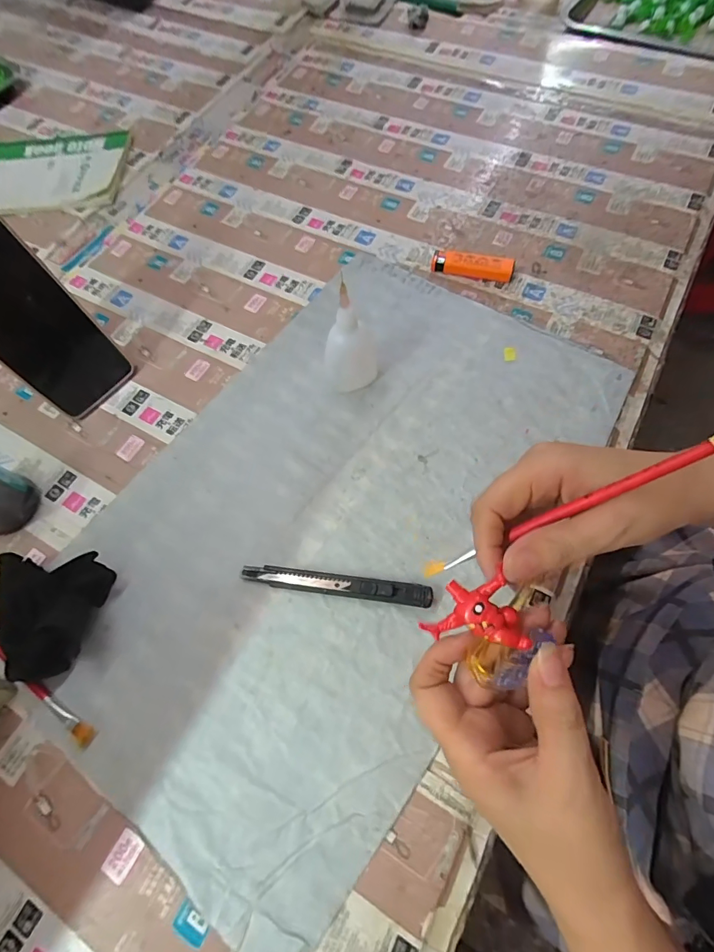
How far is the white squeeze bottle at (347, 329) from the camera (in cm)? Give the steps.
Edges: (341, 273), (376, 378)
Actual size parallel to the image plane ~ 8.9 cm
Apparent size = sqrt((376 - 341)**2 + (378 - 273)**2) = 111 px
Focal length ~ 430 px
Depth = focal length * actual size / apparent size = 430 * 8.9 / 111 = 34.5 cm
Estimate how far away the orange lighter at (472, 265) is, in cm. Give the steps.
Edges: (432, 260), (514, 272)
Actual size parallel to the image plane ~ 8.4 cm
Apparent size = sqrt((514 - 432)**2 + (272 - 260)**2) = 83 px
Depth = focal length * actual size / apparent size = 430 * 8.4 / 83 = 43.5 cm
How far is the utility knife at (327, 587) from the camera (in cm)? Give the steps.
Edges: (241, 571), (433, 597)
Actual size parallel to the image plane ~ 14.0 cm
Apparent size = sqrt((433 - 241)**2 + (597 - 571)**2) = 194 px
Depth = focal length * actual size / apparent size = 430 * 14.0 / 194 = 31.0 cm
